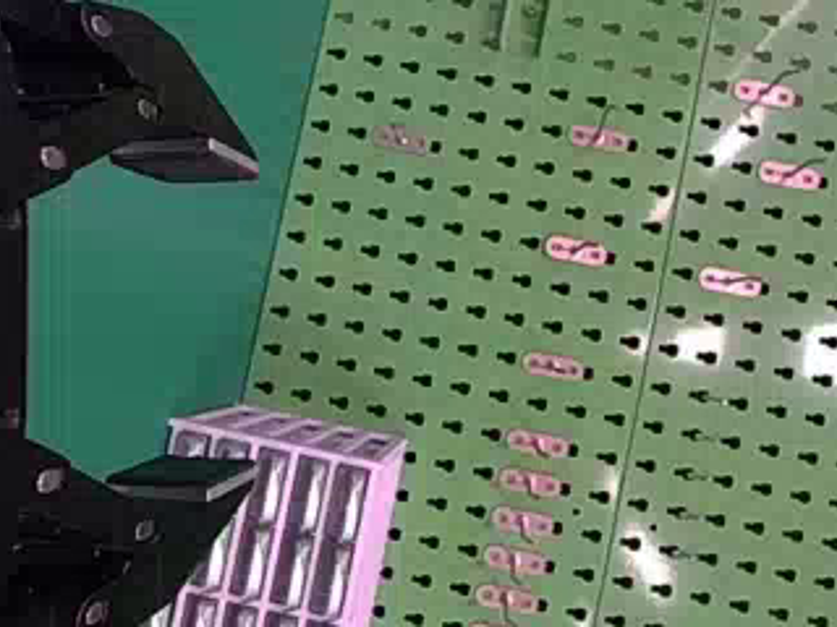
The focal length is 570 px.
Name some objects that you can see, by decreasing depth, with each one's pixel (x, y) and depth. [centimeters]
1. pink pegboard hook: [388, 137]; 73.1 cm
2. pink pegboard hook: [600, 137]; 72.5 cm
3. pink pegboard hook: [751, 92]; 72.0 cm
4. pink pegboard hook: [537, 364]; 71.9 cm
5. pink pegboard hook: [568, 249]; 71.8 cm
6. pink pegboard hook: [712, 278]; 71.7 cm
7. pink pegboard hook: [804, 176]; 71.5 cm
8. pink pegboard hook: [524, 440]; 71.3 cm
9. pink pegboard hook: [537, 484]; 71.0 cm
10. pink pegboard hook: [511, 560]; 70.9 cm
11. pink pegboard hook: [490, 596]; 70.7 cm
12. pink pegboard hook: [532, 526]; 70.7 cm
13. pink storage organizer: [304, 547]; 55.9 cm

